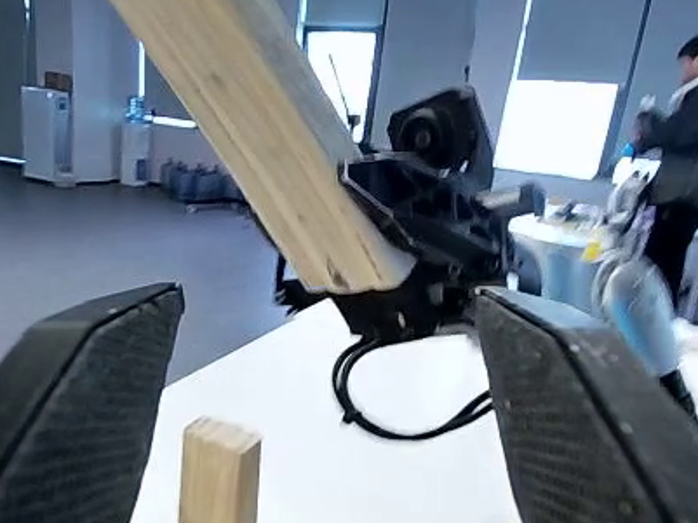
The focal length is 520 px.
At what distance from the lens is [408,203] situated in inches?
10.18

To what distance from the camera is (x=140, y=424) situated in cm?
8.7

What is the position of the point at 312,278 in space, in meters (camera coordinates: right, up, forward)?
(-0.019, -0.008, 0.264)

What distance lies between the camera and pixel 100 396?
7.0 centimetres

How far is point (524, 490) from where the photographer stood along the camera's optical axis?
7.2 cm

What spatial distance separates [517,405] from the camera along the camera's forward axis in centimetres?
7.6

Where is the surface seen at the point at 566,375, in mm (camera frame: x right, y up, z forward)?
(27, -14, 67)

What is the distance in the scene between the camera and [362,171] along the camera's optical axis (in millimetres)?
247

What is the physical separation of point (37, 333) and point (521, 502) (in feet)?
0.233

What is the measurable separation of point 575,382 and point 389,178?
19.9cm

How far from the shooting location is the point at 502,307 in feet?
0.391

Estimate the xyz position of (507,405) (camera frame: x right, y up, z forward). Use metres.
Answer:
(0.024, -0.022, 0.079)

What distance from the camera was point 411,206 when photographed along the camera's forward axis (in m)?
0.262

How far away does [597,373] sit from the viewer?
0.206ft
